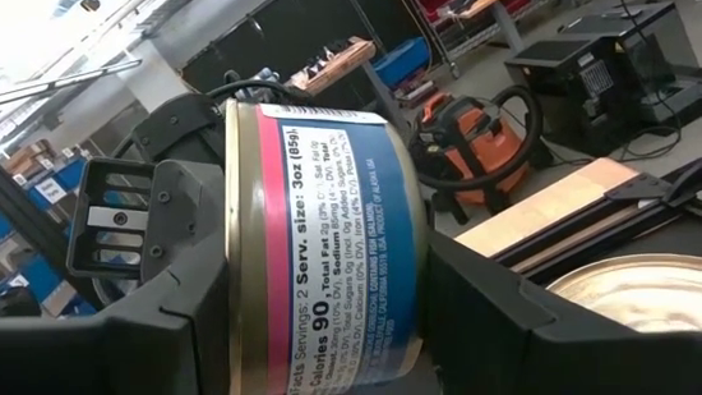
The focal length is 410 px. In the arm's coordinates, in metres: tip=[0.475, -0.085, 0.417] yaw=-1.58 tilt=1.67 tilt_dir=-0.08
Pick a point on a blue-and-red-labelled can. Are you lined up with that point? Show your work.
Blue-and-red-labelled can: pixel (326, 216)
Going straight down, the gripper lands at: (334, 237)
Error right in the picture ~ 0.005 m
Error up in the picture ~ -0.023 m (as if seen from straight overhead; perspective puts the point's pixel above the landing spot)
Picture right, in the arm's axes = (cos(yaw), sin(yaw)) = (cos(-1.58), sin(-1.58)) = (-0.009, -1.000)
Picture up, in the arm's axes = (-sin(yaw), cos(yaw)) = (1.000, -0.009)
Move = error right * picture right + error up * picture up = 0.005 * (-0.009, -1.000) + (-0.023) * (1.000, -0.009) = (-0.023, -0.005) m
New position = tip + move = (0.475, -0.085) + (-0.023, -0.005) = (0.452, -0.090) m
Distance to move = sqrt((-0.023)**2 + (-0.005)**2) = 0.024 m
Lined up (within 0.02 m)? 0.024 >= 0.02, so no
